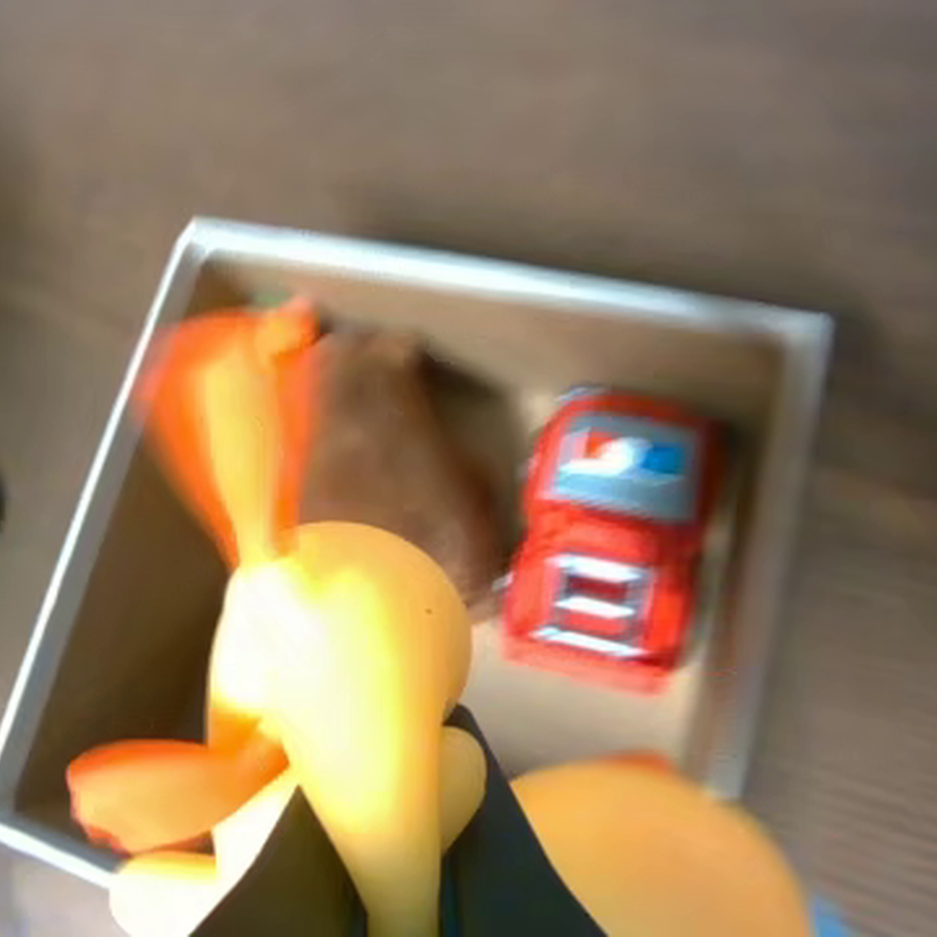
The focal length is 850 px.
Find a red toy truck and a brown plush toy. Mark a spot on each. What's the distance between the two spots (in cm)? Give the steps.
Red toy truck: at (620, 482), depth: about 24.0 cm
Brown plush toy: at (389, 472), depth: about 26.0 cm
Offset across the image: about 6.6 cm
Depth offset = 26.0 - 24.0 = 2.0 cm
Total distance = sqrt(offset across the image^2 + depth offset^2) = sqrt(6.6^2 + 2.0^2) = 6.9 cm
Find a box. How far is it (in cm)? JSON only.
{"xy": [534, 329], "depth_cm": 25.3}
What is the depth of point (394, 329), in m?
0.279
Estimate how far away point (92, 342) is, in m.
0.381
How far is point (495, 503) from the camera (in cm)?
31.2
